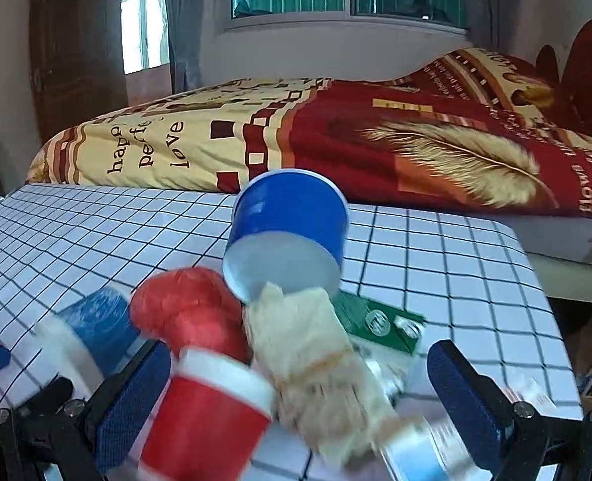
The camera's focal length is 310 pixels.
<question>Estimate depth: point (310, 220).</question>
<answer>Its depth is about 16.7 cm.</answer>
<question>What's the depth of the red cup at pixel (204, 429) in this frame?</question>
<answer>It's 12.6 cm away.</answer>
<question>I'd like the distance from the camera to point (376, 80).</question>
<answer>It's about 164.3 cm away.</answer>
